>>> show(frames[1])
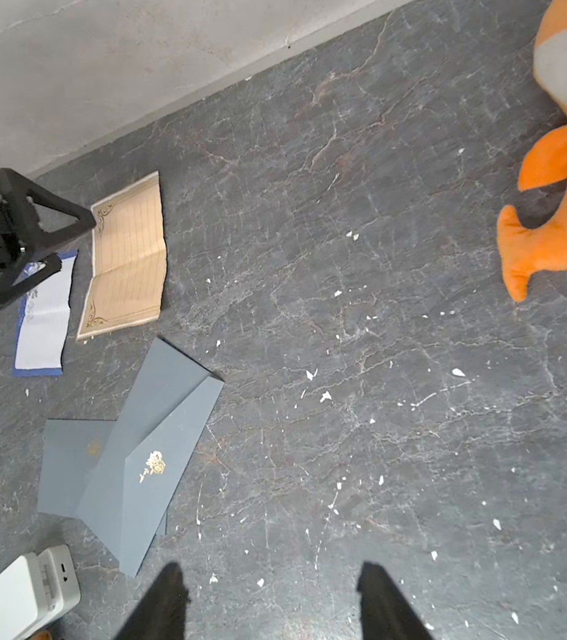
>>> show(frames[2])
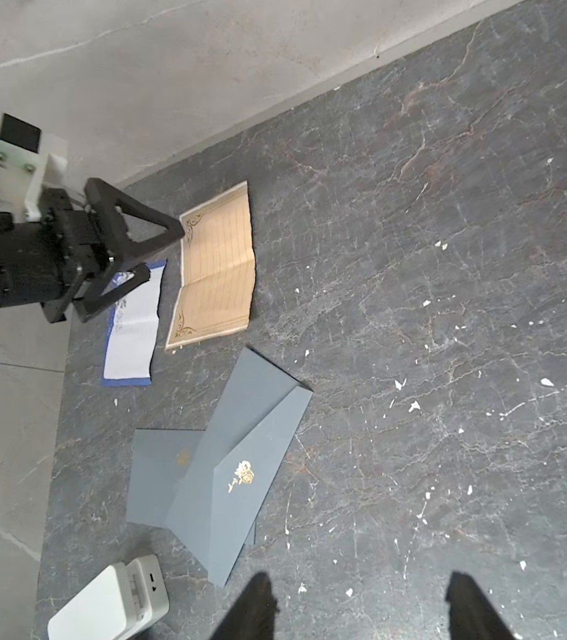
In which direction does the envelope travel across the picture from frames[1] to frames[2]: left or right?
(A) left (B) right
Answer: B
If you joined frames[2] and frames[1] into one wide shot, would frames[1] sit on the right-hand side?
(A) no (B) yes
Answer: B
